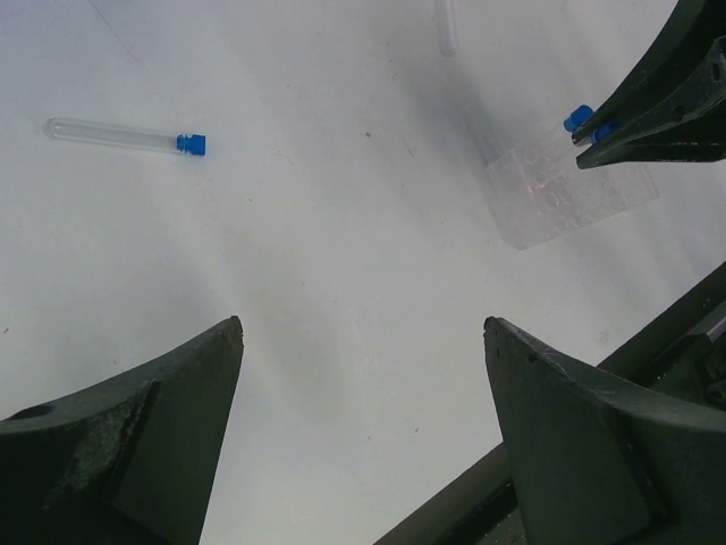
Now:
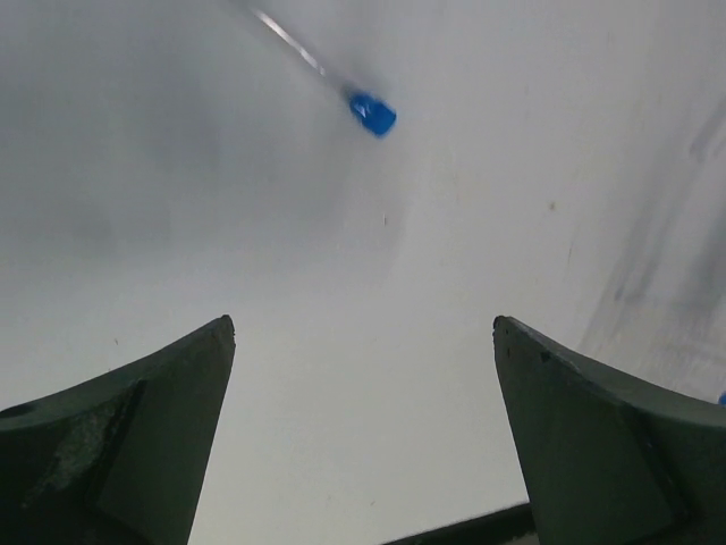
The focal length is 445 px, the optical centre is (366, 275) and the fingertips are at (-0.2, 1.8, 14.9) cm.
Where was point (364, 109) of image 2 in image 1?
[183, 143]
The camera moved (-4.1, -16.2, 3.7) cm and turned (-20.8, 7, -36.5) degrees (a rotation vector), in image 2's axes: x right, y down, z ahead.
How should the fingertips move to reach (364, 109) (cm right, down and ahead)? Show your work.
Same point in image 1: (183, 143)
Lens distortion: small
Corrected for the turn = (183, 143) rotated by (20.8, -7, 36.5) degrees = (277, -209)
Shift in y = -209 - 109 = -318 px
Pixels from centre = -209 - 275 = -484 px
Depth = (focal length * move down - pixels from centre * move ahead) / shift = (445 * (-16.2) - (-484) * 3.7) / (-318) = (-7209 - (-1790.8)) / (-318) = -5418.2 / (-318) = 17.0 cm
Right of the camera = (x - centre x) * depth / focal length = (364 - 366) * 17.0 / 445 = -0.1 cm
Down from the camera = (y - centre y) * depth / focal length = (109 - 275) * 17.0 / 445 = -6.3 cm
Offset = (right, down, depth) - fingertips = (-0.1, -6.3, 17.0) - (-0.2, 1.8, 14.9) = (0.1, -8.1, 2.1) cm
Would the fingertips close on that exact spot? no
